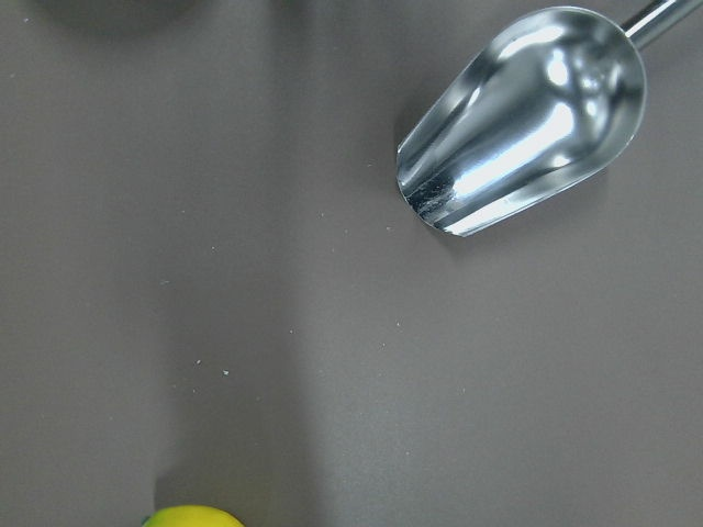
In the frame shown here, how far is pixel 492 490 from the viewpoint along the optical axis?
0.346m

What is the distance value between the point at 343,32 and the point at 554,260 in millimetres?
202

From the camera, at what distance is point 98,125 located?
1.086 feet

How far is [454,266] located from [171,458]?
0.231 metres

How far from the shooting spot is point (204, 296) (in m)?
0.338

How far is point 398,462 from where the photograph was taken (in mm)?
345

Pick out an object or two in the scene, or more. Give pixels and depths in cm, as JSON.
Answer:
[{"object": "metal scoop", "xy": [528, 122], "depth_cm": 30.9}]

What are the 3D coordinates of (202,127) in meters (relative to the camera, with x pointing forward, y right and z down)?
(0.331, -0.098, -0.087)

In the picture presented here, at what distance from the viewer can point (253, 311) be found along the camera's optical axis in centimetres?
33.9

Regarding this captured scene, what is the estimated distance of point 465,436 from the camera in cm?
34.4

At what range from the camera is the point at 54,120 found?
1.086 feet

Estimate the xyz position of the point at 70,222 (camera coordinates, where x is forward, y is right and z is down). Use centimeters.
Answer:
(33.5, -18.6, -2.6)

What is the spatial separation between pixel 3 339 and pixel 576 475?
39.8 centimetres

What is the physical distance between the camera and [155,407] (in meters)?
0.344

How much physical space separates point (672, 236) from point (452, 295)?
15.0 cm
